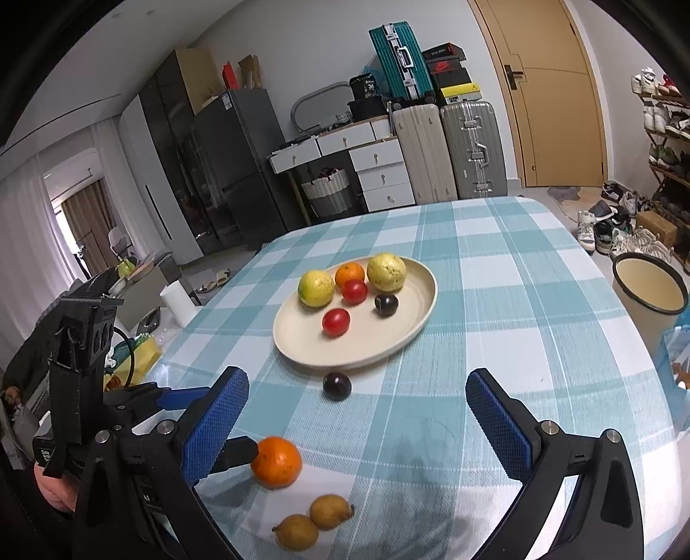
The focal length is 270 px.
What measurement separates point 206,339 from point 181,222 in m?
2.937

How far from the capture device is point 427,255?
0.387 meters

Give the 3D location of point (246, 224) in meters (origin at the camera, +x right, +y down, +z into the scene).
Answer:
(-0.997, -0.669, 2.172)

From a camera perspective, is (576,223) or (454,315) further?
(576,223)

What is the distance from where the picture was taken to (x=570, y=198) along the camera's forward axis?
1390 mm

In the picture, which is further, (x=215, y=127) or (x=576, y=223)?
(x=215, y=127)

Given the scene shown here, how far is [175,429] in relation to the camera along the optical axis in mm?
63

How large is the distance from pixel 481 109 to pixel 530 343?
5.249 ft

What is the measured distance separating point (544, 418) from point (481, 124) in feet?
5.458

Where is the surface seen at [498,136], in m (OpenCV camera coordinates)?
(0.859, -0.985, 1.220)

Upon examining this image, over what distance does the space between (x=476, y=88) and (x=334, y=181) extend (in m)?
1.206

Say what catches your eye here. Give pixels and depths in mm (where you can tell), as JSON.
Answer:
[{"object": "dark fridge", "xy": [242, 172], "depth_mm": 1845}, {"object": "wooden door", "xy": [556, 94]}, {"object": "checked tablecloth", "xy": [517, 301], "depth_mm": 250}]

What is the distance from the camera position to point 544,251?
0.303 metres

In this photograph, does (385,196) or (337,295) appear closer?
(337,295)

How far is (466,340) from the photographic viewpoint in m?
0.235

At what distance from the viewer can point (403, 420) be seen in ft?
0.625

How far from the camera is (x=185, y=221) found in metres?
2.482

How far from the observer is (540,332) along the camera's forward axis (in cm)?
20.8
